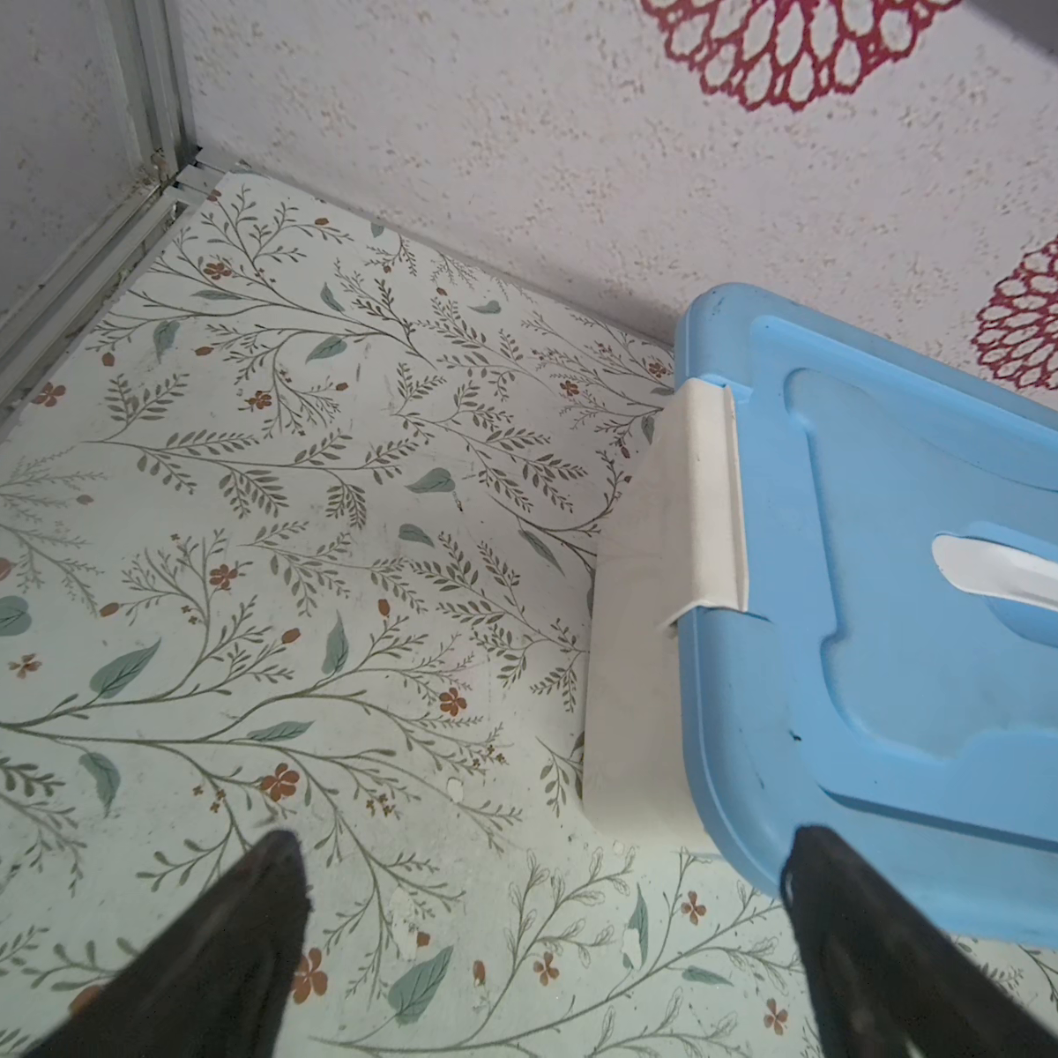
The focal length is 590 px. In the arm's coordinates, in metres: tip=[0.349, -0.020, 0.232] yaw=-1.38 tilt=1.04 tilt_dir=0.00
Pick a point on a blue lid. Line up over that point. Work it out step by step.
Blue lid: pixel (990, 685)
Going straight down, the gripper lands at: (400, 897)
Offset right in the image ~ 0.187 m
Offset up in the image ~ 0.059 m
Image right, in the arm's axes = (cos(yaw), sin(yaw)) = (cos(-1.38), sin(-1.38)) = (0.190, -0.982)
Image up, in the arm's axes = (-sin(yaw), cos(yaw)) = (0.982, 0.190)
Move = offset right * image right + offset up * image up = 0.187 * (0.190, -0.982) + 0.059 * (0.982, 0.190) = (0.093, -0.172) m
New position = tip + move = (0.349, -0.020) + (0.093, -0.172) = (0.442, -0.192) m
Length of the move = sqrt(0.093**2 + (-0.172)**2) = 0.196 m
Lined up before the move (within 0.02 m)? 0.196 >= 0.02, so no
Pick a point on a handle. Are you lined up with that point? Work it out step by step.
Handle: pixel (985, 567)
Going straight down, the gripper lands at: (400, 897)
Offset right in the image ~ 0.205 m
Offset up in the image ~ 0.106 m
Image right, in the arm's axes = (cos(yaw), sin(yaw)) = (cos(-1.38), sin(-1.38)) = (0.190, -0.982)
Image up, in the arm's axes = (-sin(yaw), cos(yaw)) = (0.982, 0.190)
Move = offset right * image right + offset up * image up = 0.205 * (0.190, -0.982) + 0.106 * (0.982, 0.190) = (0.143, -0.181) m
New position = tip + move = (0.349, -0.020) + (0.143, -0.181) = (0.492, -0.201) m
Length of the move = sqrt(0.143**2 + (-0.181)**2) = 0.231 m
Lined up (within 0.02 m)? 0.231 >= 0.02, so no
